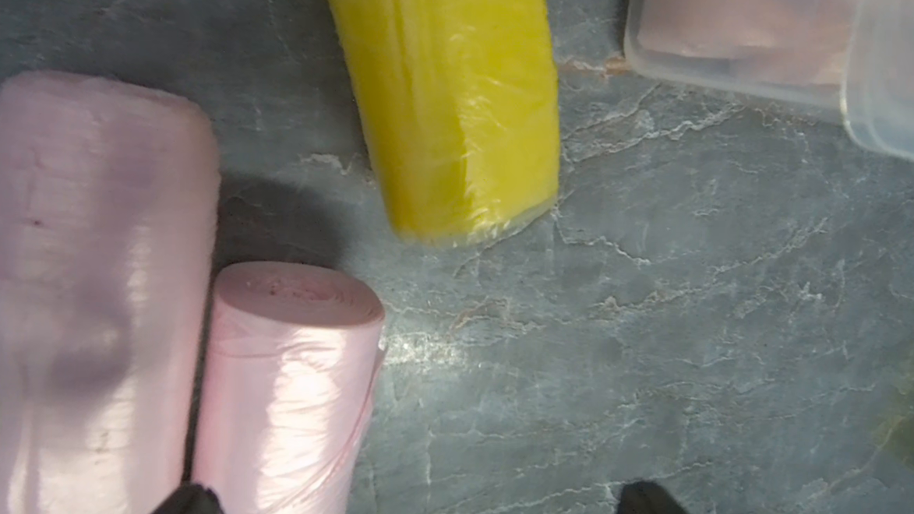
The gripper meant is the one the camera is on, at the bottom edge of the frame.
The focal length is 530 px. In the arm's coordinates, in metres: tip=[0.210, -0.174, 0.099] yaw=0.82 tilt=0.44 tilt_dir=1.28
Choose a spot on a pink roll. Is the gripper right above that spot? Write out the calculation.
Pink roll: pixel (294, 320)
Going straight down, the gripper lands at: (337, 373)
Error right in the image: about -0.010 m
Error up in the image: about 0.015 m
Image right, in the arm's axes = (cos(yaw), sin(yaw)) = (cos(0.82), sin(0.82)) = (0.682, 0.731)
Image up, in the arm's axes = (-sin(yaw), cos(yaw)) = (-0.731, 0.682)
Move = error right * image right + error up * image up = -0.010 * (0.682, 0.731) + 0.015 * (-0.731, 0.682) = (-0.018, 0.003) m
New position = tip + move = (0.210, -0.174) + (-0.018, 0.003) = (0.192, -0.171) m
Length of the move = sqrt((-0.018)^2 + 0.003^2) = 0.018 m
Lined up (within 0.02 m)? 0.018 < 0.02, so yes
